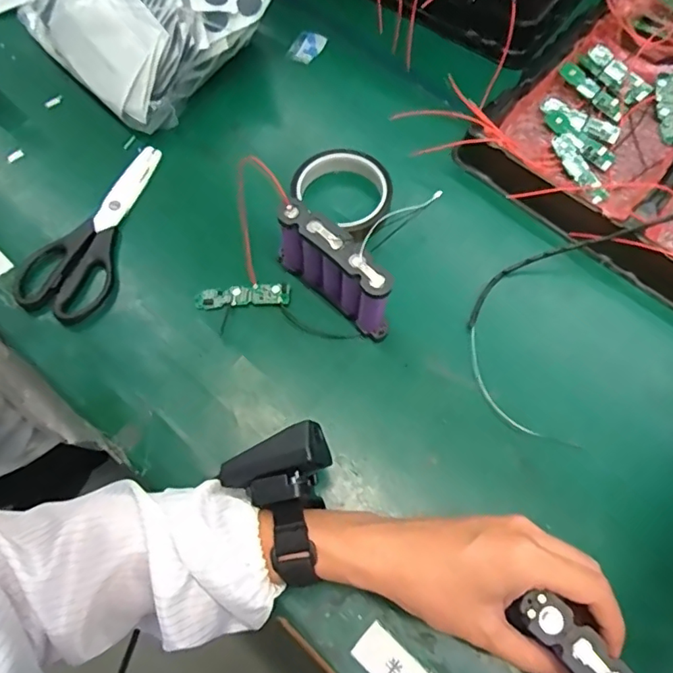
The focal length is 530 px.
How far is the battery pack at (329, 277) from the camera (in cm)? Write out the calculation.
Edge pixels: (278, 219), (385, 310)
Actual size ≈ 11.2 cm
Size in pixels = √((385 - 278)² + (310 - 219)²) = 140 px
Depth = focal length · actual size / size in pixels = 530 · 11.2 / 140 = 42.4 cm
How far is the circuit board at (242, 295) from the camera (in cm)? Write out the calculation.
Edge pixels: (195, 299), (290, 294)
Actual size ≈ 8.1 cm
Size in pixels = √((290 - 195)² + (299 - 294)²) = 95 px
Depth = focal length · actual size / size in pixels = 530 · 8.1 / 95 = 45.2 cm
